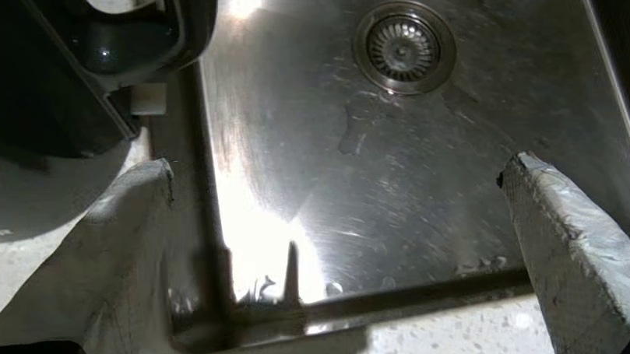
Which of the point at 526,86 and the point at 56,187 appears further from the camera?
the point at 526,86

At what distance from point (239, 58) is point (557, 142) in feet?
1.173

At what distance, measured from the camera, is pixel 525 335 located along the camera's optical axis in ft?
0.931

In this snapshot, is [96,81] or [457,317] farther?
[457,317]

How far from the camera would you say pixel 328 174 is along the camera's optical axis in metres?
0.516

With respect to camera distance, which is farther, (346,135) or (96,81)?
(346,135)

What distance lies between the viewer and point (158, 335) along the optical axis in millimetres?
260

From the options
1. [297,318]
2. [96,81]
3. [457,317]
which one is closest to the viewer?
[96,81]

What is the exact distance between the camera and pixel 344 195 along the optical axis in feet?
1.682

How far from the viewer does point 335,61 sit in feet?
1.814

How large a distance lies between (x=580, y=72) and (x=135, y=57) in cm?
53.6

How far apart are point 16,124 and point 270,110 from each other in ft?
1.128

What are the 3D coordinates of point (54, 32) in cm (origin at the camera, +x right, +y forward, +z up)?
(-9.3, 17.8, 5.2)

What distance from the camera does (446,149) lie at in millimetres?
546

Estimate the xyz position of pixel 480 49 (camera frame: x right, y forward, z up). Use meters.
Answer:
(0.185, 0.583, 0.143)

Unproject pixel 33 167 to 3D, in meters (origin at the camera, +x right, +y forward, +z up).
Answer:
(-0.122, 0.214, 0.004)

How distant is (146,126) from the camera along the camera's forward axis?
29.1cm

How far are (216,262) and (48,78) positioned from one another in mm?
304

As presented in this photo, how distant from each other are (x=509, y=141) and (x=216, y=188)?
318 mm

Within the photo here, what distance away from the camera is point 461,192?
1.754 feet

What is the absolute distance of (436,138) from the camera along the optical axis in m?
0.548

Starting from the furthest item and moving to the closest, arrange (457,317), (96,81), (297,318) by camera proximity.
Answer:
(297,318), (457,317), (96,81)
